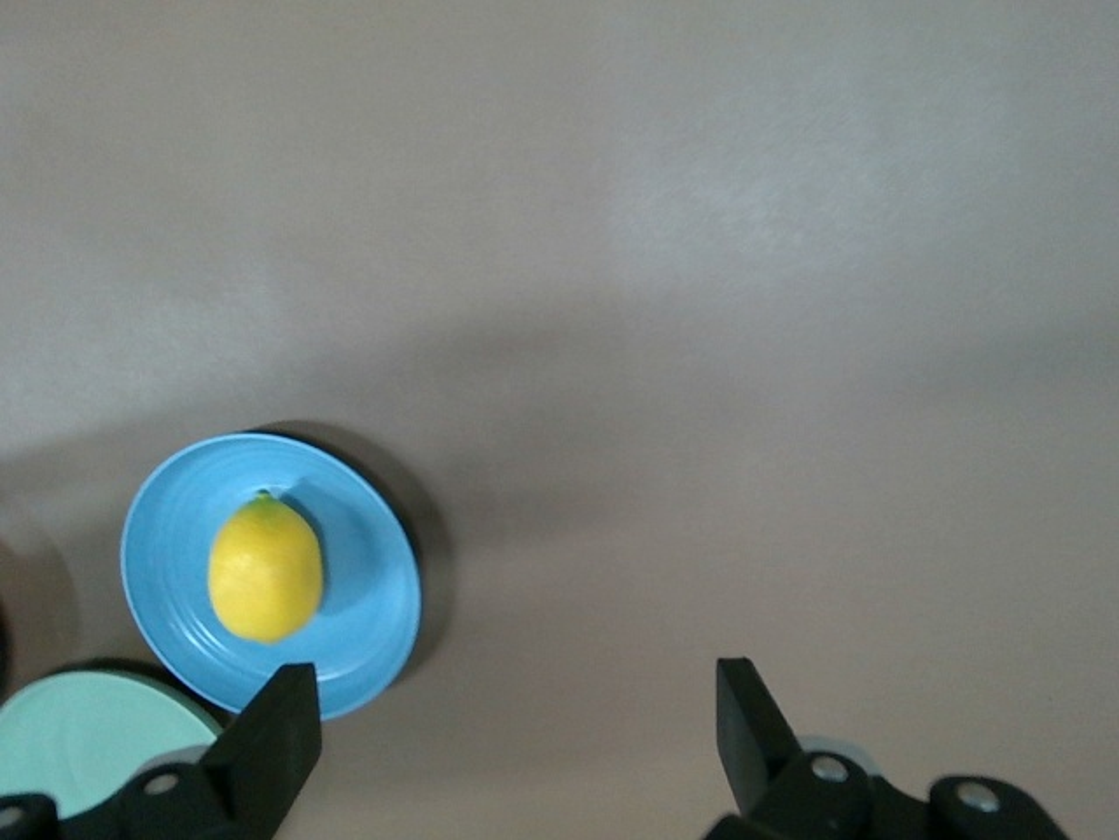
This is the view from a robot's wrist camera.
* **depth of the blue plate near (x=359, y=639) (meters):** 0.44
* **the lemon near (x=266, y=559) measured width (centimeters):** 7
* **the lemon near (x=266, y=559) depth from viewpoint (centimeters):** 39
